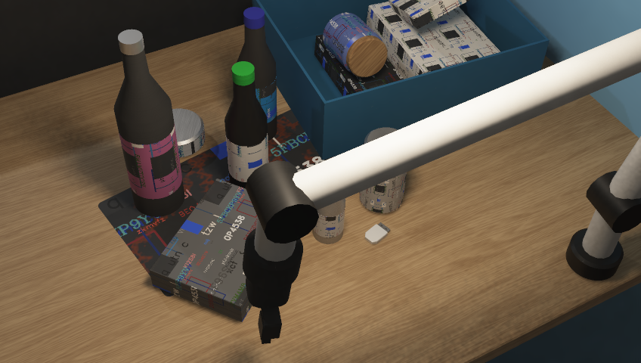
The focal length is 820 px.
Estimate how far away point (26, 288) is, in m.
1.11
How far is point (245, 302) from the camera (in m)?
1.07
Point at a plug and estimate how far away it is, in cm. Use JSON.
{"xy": [376, 233], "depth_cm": 118.6}
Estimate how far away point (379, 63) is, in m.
1.32
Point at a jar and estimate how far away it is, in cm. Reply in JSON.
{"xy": [354, 44], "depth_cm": 128.5}
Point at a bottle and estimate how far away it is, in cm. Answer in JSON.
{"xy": [245, 127], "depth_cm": 112.5}
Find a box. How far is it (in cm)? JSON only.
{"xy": [211, 252], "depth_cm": 111.6}
